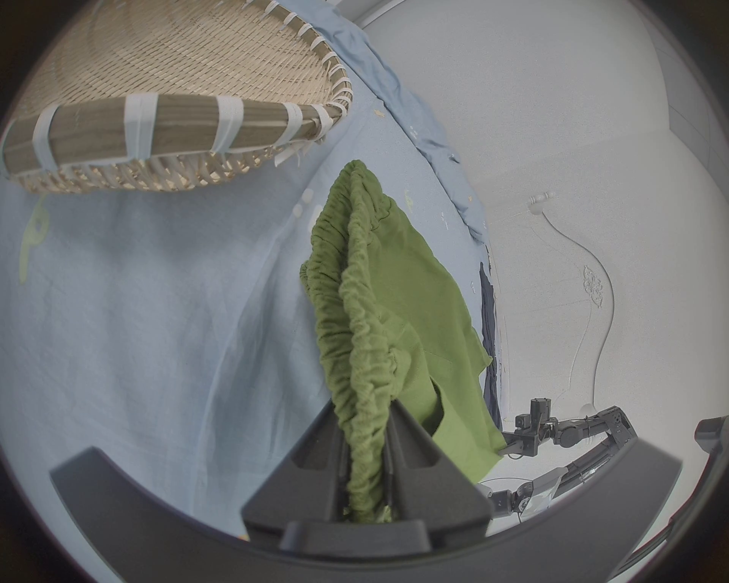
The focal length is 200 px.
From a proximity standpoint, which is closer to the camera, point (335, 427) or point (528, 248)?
point (335, 427)

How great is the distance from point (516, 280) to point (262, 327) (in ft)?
4.052

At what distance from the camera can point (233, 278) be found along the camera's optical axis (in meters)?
0.100

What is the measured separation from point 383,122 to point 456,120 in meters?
1.312

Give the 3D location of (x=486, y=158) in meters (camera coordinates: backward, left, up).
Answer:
(-1.275, -1.017, 1.106)

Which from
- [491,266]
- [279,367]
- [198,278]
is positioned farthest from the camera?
[491,266]

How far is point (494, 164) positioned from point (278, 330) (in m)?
1.990

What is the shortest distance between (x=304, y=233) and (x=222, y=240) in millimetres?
60

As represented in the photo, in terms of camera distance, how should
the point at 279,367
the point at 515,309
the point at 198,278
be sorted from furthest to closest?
the point at 515,309, the point at 279,367, the point at 198,278

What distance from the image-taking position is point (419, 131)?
1.533 feet

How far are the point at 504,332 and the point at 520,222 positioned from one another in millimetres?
735

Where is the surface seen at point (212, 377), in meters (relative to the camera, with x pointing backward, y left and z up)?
(-0.080, 0.078, -0.044)

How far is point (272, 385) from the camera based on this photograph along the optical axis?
0.104m

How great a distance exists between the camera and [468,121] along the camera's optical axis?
1.057 metres

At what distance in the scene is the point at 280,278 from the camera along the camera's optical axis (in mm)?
123

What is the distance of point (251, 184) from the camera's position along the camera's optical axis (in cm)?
11.4

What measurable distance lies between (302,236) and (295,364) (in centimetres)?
9.2

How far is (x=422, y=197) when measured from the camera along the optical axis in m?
0.387

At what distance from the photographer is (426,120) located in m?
0.517

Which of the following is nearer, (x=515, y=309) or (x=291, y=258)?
(x=291, y=258)

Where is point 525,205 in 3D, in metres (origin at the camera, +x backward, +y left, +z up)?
(-1.036, -1.096, 0.591)

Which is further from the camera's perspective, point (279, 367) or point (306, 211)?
point (306, 211)

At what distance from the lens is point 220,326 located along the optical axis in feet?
0.294
